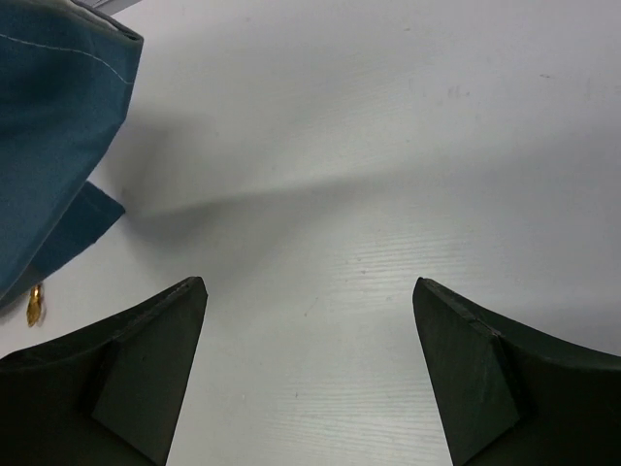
the spot at (20, 32) camera range (centimetres)	15.4
depth of the spot at (520, 205) (centimetres)	27.4
point-to-point distance the spot at (295, 239)–the spot at (20, 32) (centimetres)	23.3
the spot at (103, 257) depth estimate (centimetres)	44.8
camera depth of the spot at (295, 239) (centimetres)	34.2
larger camera distance the spot at (556, 161) or the spot at (78, 389)	spot at (556, 161)
the spot at (485, 127) camera distance (centimetres)	29.1
